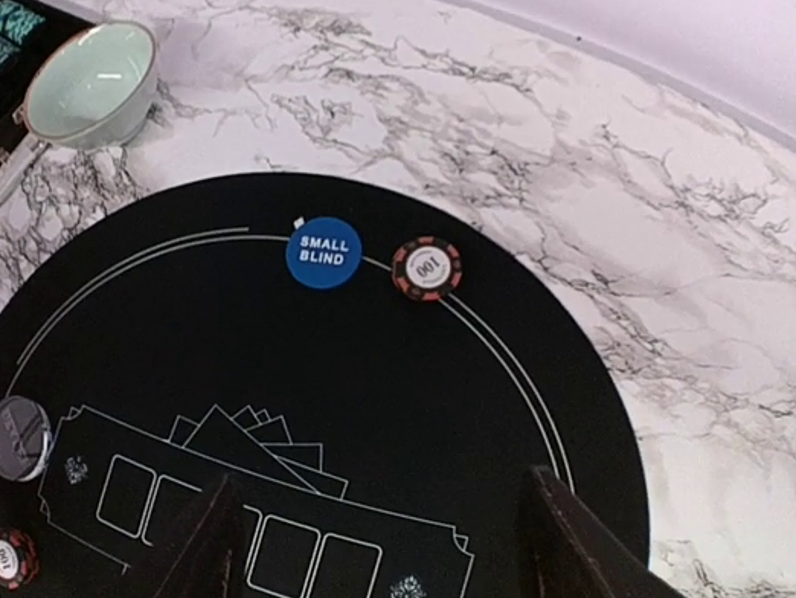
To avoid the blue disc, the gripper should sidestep right.
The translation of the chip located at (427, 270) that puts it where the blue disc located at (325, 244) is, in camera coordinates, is 0.06 m left, 0.01 m up and 0.02 m forward.
